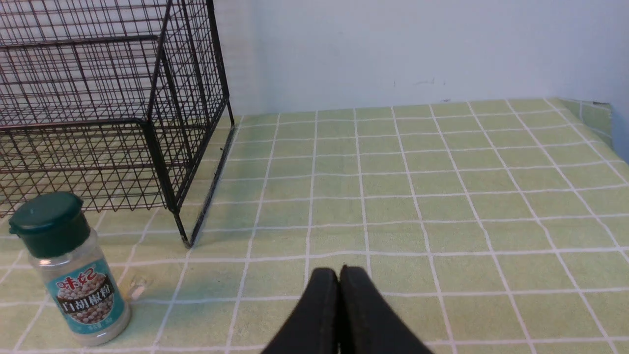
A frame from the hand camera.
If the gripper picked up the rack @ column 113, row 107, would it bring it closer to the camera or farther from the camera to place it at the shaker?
Closer
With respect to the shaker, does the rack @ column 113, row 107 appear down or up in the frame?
Up
